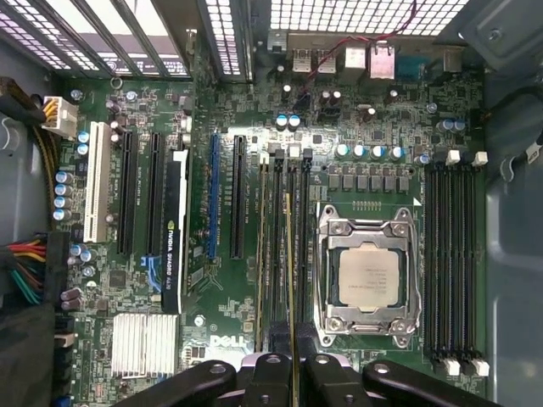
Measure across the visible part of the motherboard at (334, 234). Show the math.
Physical size ≈ 30.6 cm
Endpoints: (72, 242), (483, 231)
Apparent size = √((483 - 72)² + (242 - 231)²) = 411 px
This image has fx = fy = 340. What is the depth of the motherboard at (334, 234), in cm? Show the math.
Distance from the camera = focal length · physical size / apparent size = 340 · 30.6 / 411 = 25.3 cm
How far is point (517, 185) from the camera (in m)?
0.229
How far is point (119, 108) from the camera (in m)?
0.251
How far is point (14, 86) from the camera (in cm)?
20.2
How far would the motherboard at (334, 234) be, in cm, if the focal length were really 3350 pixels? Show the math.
Distance from the camera = focal length · physical size / apparent size = 3350 · 30.6 / 411 = 249.4 cm
